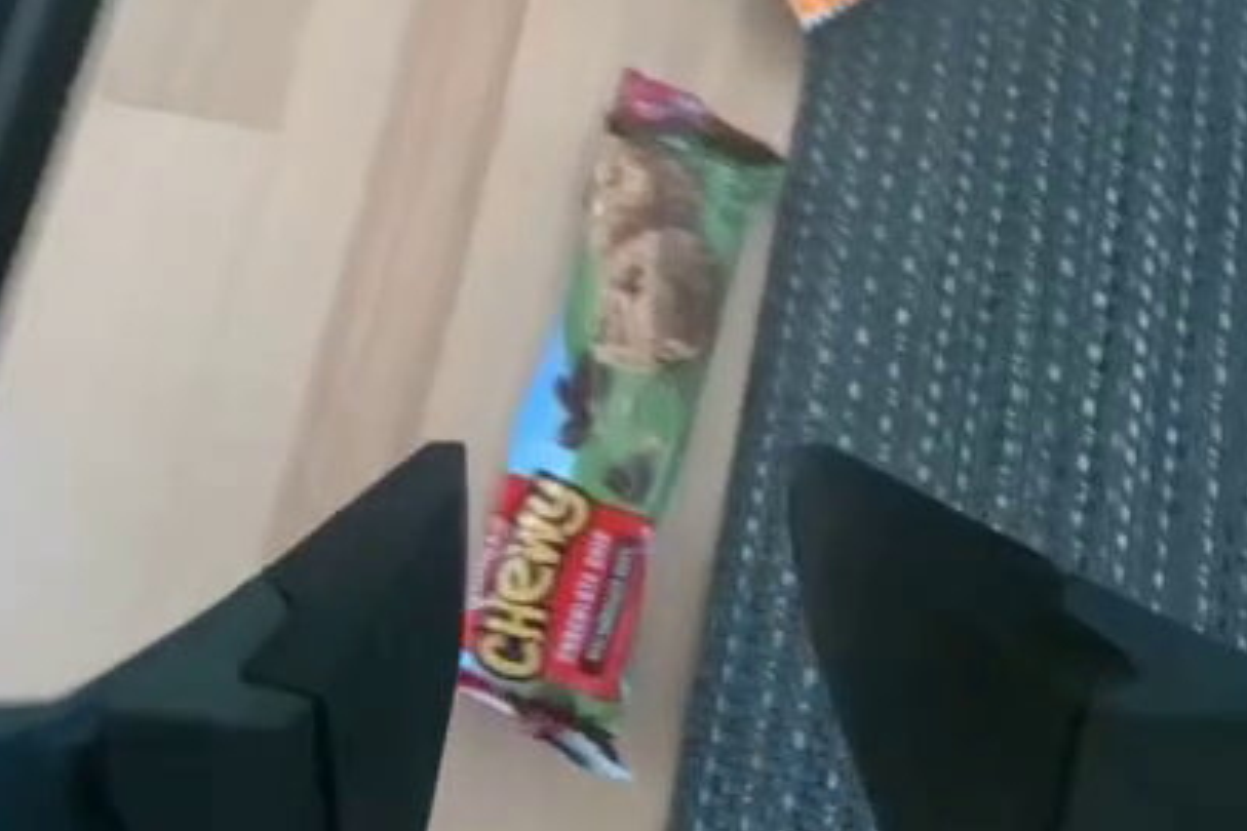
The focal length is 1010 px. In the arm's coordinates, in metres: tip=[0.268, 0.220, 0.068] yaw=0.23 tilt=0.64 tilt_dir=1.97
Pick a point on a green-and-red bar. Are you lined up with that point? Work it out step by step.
Green-and-red bar: pixel (620, 417)
Where the gripper would land if it went straight down: (668, 531)
Offset right in the image ~ -0.007 m
Offset up in the image ~ 0.018 m
Image right, in the arm's axes = (cos(yaw), sin(yaw)) = (cos(0.23), sin(0.23)) = (0.974, 0.228)
Image up, in the arm's axes = (-sin(yaw), cos(yaw)) = (-0.228, 0.974)
Move = offset right * image right + offset up * image up = -0.007 * (0.974, 0.228) + 0.018 * (-0.228, 0.974) = (-0.011, 0.016) m
Goal = tip + move = (0.268, 0.220) + (-0.011, 0.016) = (0.257, 0.236) m
Length of the move = sqrt((-0.011)**2 + 0.016**2) = 0.019 m
Lined up (within 0.02 m)? 0.019 < 0.02, so yes
